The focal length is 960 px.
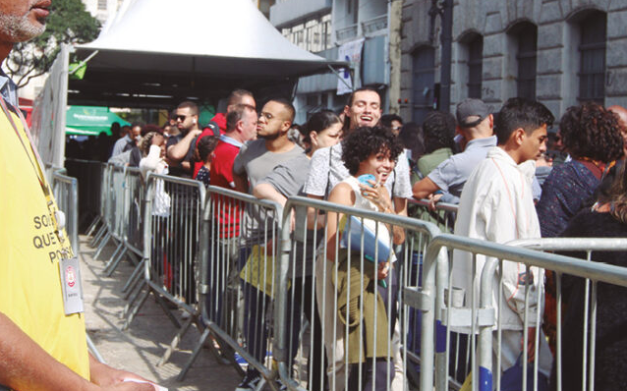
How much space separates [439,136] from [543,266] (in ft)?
16.5

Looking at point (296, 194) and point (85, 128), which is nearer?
point (296, 194)

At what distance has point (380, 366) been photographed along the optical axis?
4.37 metres

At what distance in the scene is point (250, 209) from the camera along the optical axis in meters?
5.69

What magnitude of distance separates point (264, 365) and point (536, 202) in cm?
213

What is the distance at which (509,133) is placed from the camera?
5095 millimetres

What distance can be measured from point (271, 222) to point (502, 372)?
186 centimetres

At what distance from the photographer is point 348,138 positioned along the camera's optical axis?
16.3ft

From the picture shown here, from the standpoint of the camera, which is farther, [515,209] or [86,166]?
[86,166]

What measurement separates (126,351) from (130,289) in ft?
7.40

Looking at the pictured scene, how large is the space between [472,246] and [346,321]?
1.38m

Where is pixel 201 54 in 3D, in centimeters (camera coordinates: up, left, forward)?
(190, 150, 1282)

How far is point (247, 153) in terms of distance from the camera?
22.0 ft

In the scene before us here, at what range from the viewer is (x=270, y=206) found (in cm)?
522

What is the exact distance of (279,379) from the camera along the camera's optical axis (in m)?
5.04

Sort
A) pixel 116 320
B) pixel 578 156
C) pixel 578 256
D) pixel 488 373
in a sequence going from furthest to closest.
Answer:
pixel 116 320, pixel 578 156, pixel 578 256, pixel 488 373

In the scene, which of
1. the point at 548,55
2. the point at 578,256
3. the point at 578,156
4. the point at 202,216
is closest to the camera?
the point at 578,256

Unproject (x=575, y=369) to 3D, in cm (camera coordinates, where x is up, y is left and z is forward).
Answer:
(-62, -93, 343)

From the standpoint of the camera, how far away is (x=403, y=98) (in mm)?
26450

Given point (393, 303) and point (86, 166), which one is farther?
point (86, 166)

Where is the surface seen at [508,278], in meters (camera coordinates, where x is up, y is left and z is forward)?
(-0.35, -0.83, 4.09)

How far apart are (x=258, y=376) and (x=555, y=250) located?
9.57 ft

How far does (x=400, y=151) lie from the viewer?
5107 millimetres
